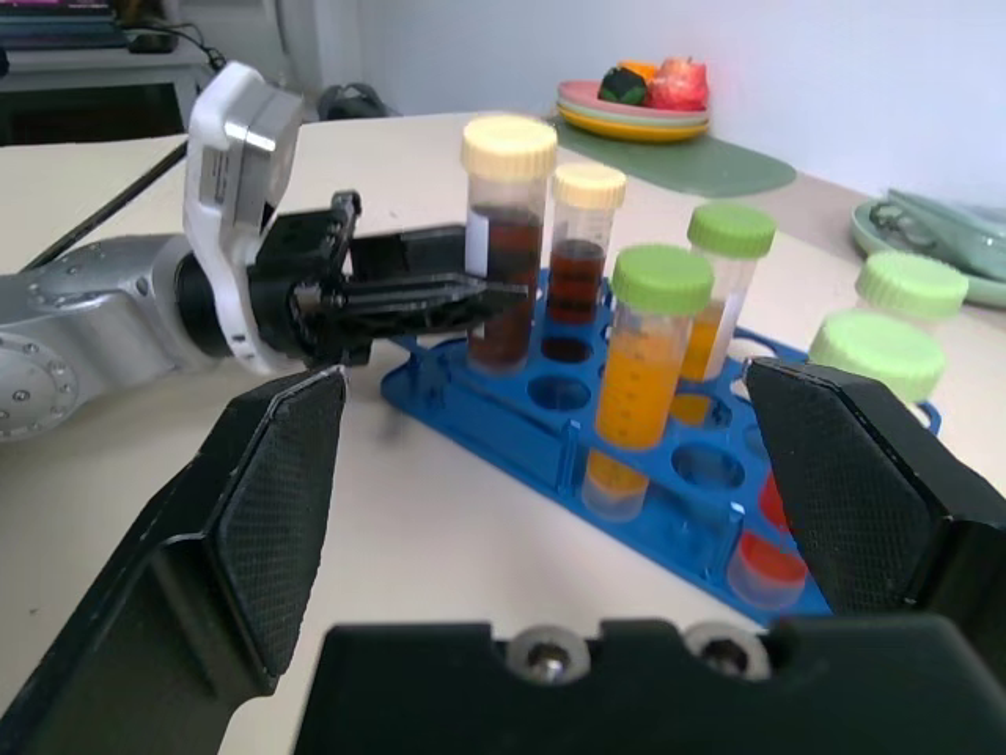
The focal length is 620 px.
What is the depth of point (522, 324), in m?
0.282
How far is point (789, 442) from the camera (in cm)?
9.0
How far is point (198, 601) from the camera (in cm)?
6.3
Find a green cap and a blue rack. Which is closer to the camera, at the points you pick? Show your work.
Green cap: at (657, 279), depth ≈ 21.5 cm
Blue rack: at (525, 420), depth ≈ 27.6 cm
Comparison: 21.5 < 27.6
Answer: green cap
